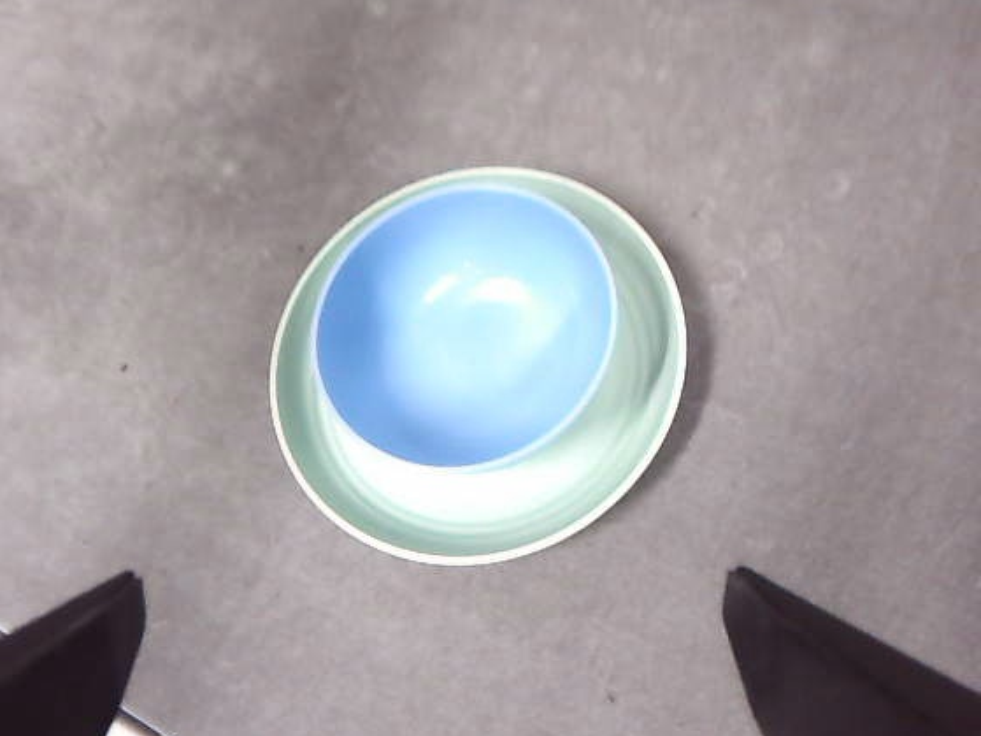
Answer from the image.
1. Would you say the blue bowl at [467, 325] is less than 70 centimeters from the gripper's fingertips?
Yes.
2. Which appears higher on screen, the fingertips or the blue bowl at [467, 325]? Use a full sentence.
In the camera image, the blue bowl at [467, 325] appears higher than the fingertips.
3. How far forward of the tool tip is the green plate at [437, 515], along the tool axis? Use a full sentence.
To be level with the green plate at [437, 515], the gripper must still advance 9.0 inches.
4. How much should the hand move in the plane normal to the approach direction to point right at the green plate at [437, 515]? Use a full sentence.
The in-plane displacement from the gripper axis to the green plate at [437, 515] amounts to 0.1 inches to the right and 4.5 inches down.
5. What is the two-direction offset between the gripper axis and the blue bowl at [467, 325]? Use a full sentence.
The sideways and vertical offset from the gripper's axis to the blue bowl at [467, 325] is 0.7 inches to the right and 1.4 inches down.
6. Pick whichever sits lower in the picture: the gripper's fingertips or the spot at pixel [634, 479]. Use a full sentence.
In the picture, the gripper's fingertips appear lower than the spot at pixel [634, 479].
